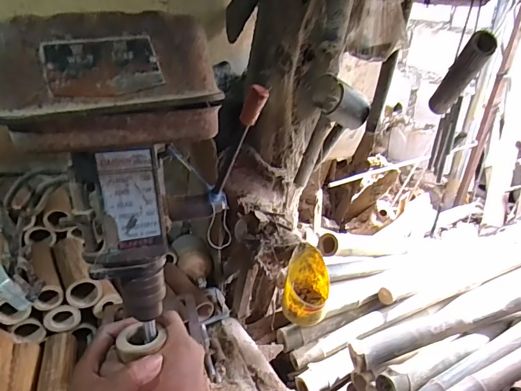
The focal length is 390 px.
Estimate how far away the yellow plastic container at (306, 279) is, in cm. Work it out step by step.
Endpoints: (315, 247), (298, 325)
Actual size ≈ 16.2 cm
Size in the image = √((315 − 298)² + (325 − 247)²) = 80 px
Distance from the camera = focal length × actual size / size in the image = 390 × 16.2 / 80 = 79.0 cm
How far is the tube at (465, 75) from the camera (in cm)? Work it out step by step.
Endpoints: (492, 32), (431, 111)
Actual size ≈ 15.6 cm
Size in the image = √((492 − 431)² + (111 − 32)²) = 100 px
Distance from the camera = focal length × actual size / size in the image = 390 × 15.6 / 100 = 60.8 cm
